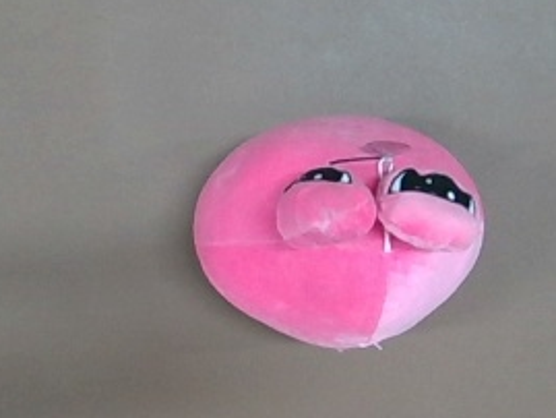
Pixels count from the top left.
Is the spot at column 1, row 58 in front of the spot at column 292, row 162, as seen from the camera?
no
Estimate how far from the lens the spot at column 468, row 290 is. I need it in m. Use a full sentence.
In this image, the depth of the spot at column 468, row 290 is roughly 0.613 meters.
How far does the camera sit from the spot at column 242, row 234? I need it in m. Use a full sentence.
Relative to the camera, the spot at column 242, row 234 sits at a depth of 0.488 meters.
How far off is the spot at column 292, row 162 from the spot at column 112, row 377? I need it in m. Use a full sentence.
Between the spot at column 112, row 377 and the spot at column 292, row 162, the distance is 0.254 meters.
